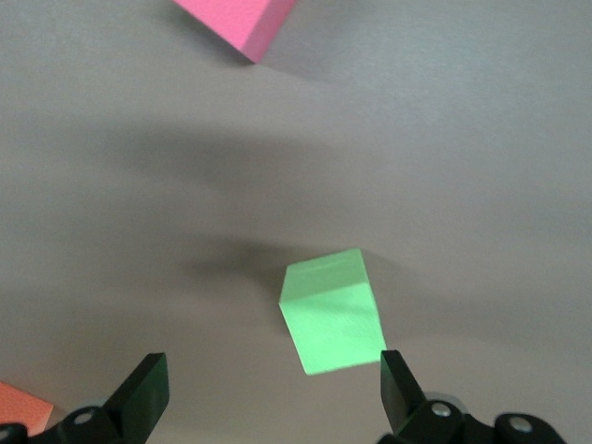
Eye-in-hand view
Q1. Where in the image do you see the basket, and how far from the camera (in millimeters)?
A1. Not in frame.

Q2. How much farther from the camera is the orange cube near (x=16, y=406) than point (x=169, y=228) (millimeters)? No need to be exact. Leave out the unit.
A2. 52

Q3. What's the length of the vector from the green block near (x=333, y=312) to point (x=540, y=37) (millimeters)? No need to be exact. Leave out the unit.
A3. 220

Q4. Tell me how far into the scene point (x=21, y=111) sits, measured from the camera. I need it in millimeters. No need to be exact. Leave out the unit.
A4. 274

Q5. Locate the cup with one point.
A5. Not in view.

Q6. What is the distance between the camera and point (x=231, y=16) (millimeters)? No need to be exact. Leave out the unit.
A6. 192

